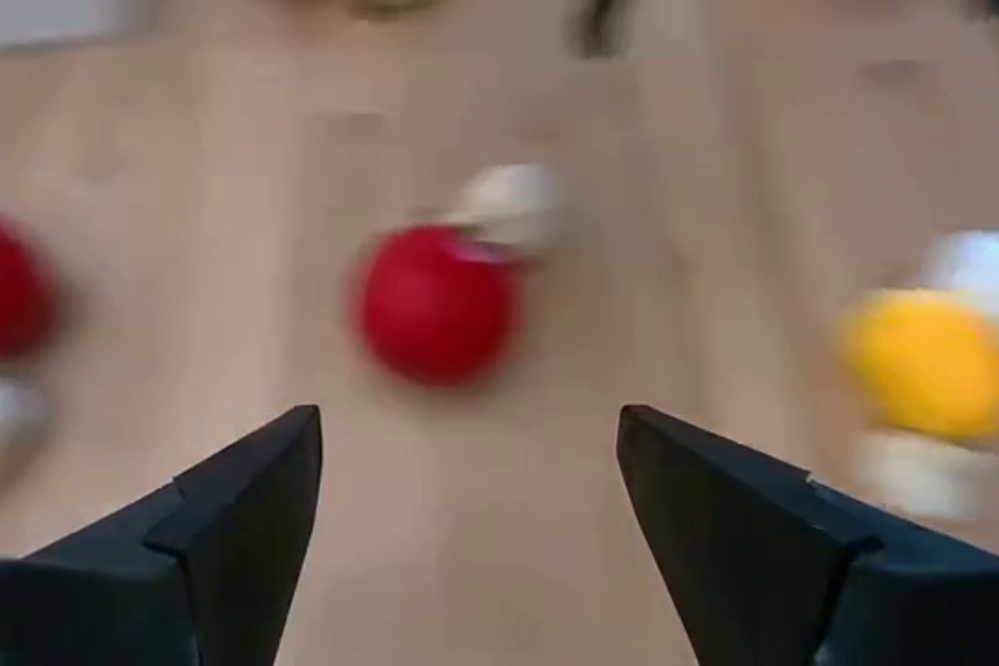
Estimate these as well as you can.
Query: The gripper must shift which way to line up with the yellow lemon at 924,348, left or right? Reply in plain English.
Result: Relative to my fingers, the yellow lemon at 924,348 is on my right.
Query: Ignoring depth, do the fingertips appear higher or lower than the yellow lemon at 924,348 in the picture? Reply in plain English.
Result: In the picture, the fingertips appear lower than the yellow lemon at 924,348.
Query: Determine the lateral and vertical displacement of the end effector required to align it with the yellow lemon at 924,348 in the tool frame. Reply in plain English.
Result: To center the yellow lemon at 924,348 on the tool axis, the gripper moves 7.6 inches right and 1.2 inches down.
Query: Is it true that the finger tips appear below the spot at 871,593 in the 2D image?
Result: No.
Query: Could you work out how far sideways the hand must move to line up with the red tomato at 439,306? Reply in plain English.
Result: Compared with the fingertips, the red tomato at 439,306 sits off to the side by 0.1 inches left.
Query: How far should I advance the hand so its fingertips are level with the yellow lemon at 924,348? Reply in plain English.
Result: The forward distance from the fingertips along the gripper's axis to the yellow lemon at 924,348 is 5.0 inches.
